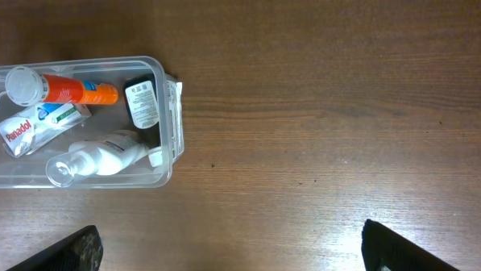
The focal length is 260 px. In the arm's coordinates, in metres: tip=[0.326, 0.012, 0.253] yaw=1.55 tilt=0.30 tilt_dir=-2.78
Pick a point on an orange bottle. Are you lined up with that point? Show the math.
Orange bottle: at (32, 88)
Where the gripper would land: (244, 142)
Offset right in the picture ~ -0.181 m
Offset up in the picture ~ 0.063 m
Picture right, in the arm's axes = (cos(yaw), sin(yaw)) = (cos(1.55), sin(1.55)) = (0.021, 1.000)
Picture up, in the arm's axes = (-sin(yaw), cos(yaw)) = (-1.000, 0.021)
Move = offset right * picture right + offset up * picture up = -0.181 * (0.021, 1.000) + 0.063 * (-1.000, 0.021) = (-0.067, -0.180) m
New position = tip + move = (0.326, 0.012) + (-0.067, -0.180) = (0.259, -0.168) m
Distance to move = sqrt((-0.067)**2 + (-0.180)**2) = 0.192 m
Lined up (within 0.02 m)? 0.192 >= 0.02, so no
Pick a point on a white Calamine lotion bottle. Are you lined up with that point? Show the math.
White Calamine lotion bottle: at (100, 156)
Where the gripper would land: (244, 142)
Offset right in the picture ~ -0.144 m
Offset up in the picture ~ -0.004 m
Picture right, in the arm's axes = (cos(yaw), sin(yaw)) = (cos(1.55), sin(1.55)) = (0.021, 1.000)
Picture up, in the arm's axes = (-sin(yaw), cos(yaw)) = (-1.000, 0.021)
Move = offset right * picture right + offset up * picture up = -0.144 * (0.021, 1.000) + (-0.004) * (-1.000, 0.021) = (0.001, -0.144) m
New position = tip + move = (0.326, 0.012) + (0.001, -0.144) = (0.327, -0.132) m
Distance to move = sqrt(0.001**2 + (-0.144)**2) = 0.144 m
Lined up (within 0.02 m)? 0.144 >= 0.02, so no
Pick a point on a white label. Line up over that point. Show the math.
White label: at (139, 93)
Where the gripper would land: (244, 142)
Offset right in the picture ~ -0.125 m
Offset up in the picture ~ 0.063 m
Picture right, in the arm's axes = (cos(yaw), sin(yaw)) = (cos(1.55), sin(1.55)) = (0.021, 1.000)
Picture up, in the arm's axes = (-sin(yaw), cos(yaw)) = (-1.000, 0.021)
Move = offset right * picture right + offset up * picture up = -0.125 * (0.021, 1.000) + 0.063 * (-1.000, 0.021) = (-0.066, -0.124) m
New position = tip + move = (0.326, 0.012) + (-0.066, -0.124) = (0.260, -0.112) m
Distance to move = sqrt((-0.066)**2 + (-0.124)**2) = 0.140 m
Lined up already (within 0.02 m)? 0.140 >= 0.02, so no
